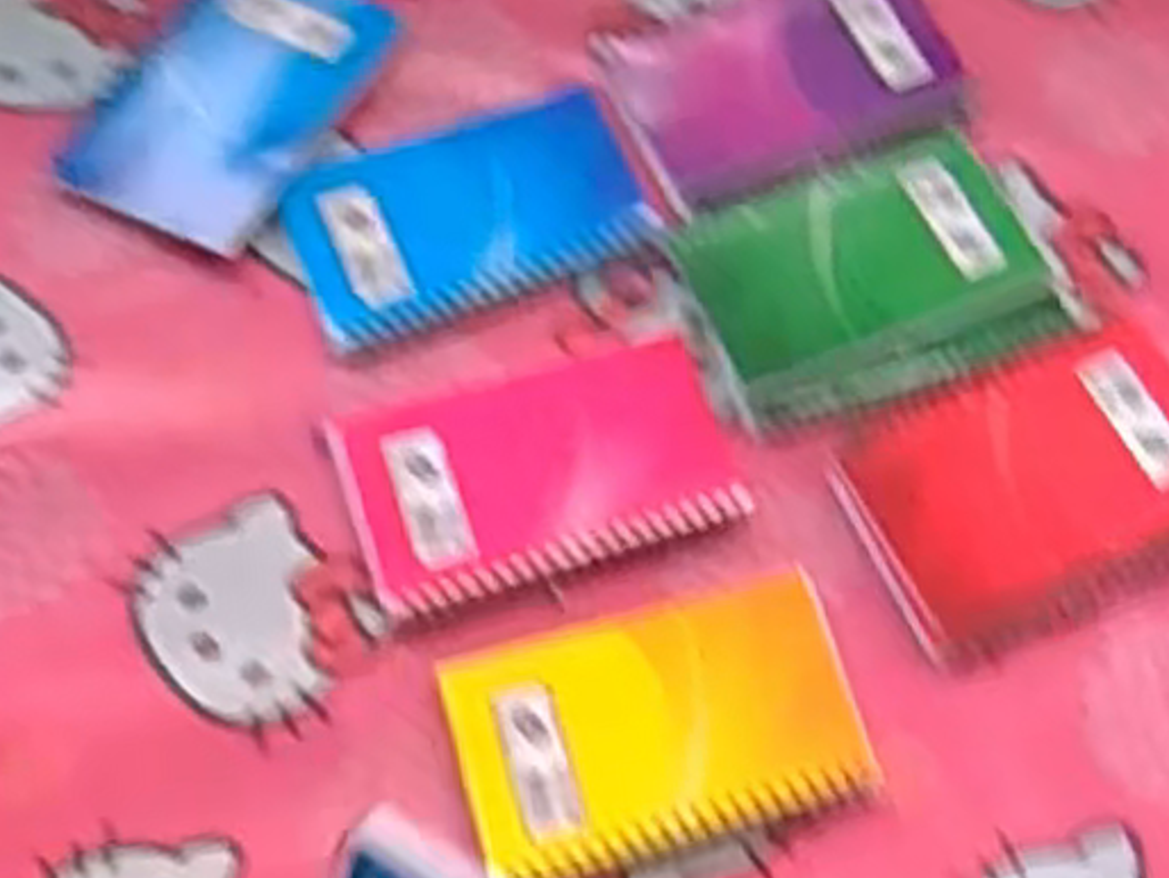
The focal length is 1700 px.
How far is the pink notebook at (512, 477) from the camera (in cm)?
60.7
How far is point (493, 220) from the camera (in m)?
0.652
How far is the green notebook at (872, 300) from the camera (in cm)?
65.4
